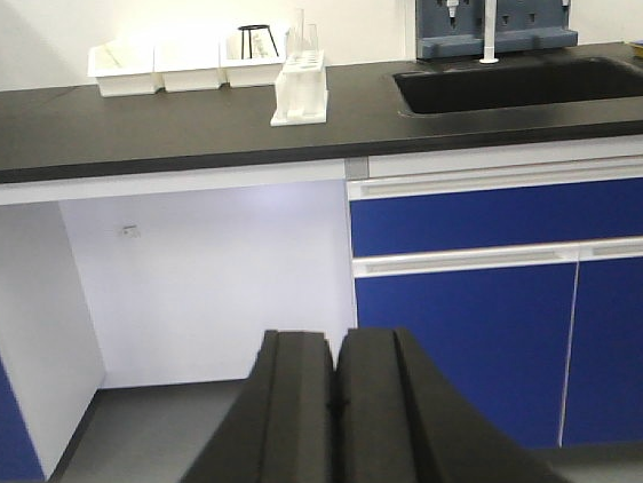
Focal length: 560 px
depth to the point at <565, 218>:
94.3 cm
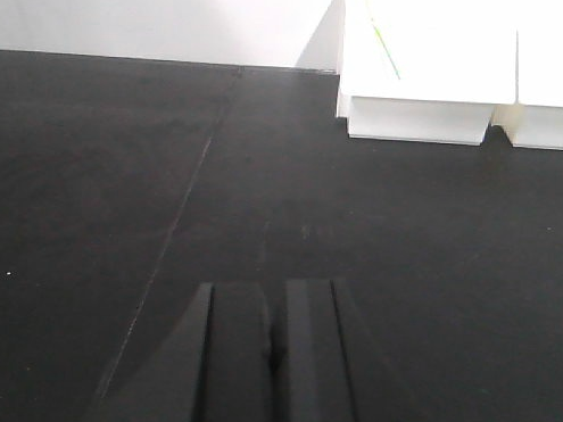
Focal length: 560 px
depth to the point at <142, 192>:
46.2 cm
